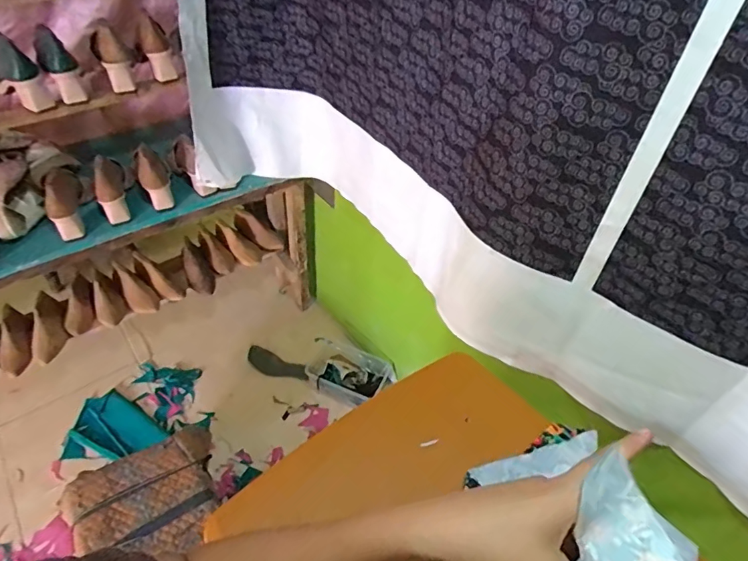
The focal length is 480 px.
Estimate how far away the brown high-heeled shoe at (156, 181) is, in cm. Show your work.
Edges: (144, 144), (161, 210)
True size across the view ≈ 16.6 cm
Apparent size = sqrt((161 - 144)^2 + (210 - 144)^2) = 68 px
Distance = focal length * true size / apparent size = 480 * 16.6 / 68 = 117.2 cm
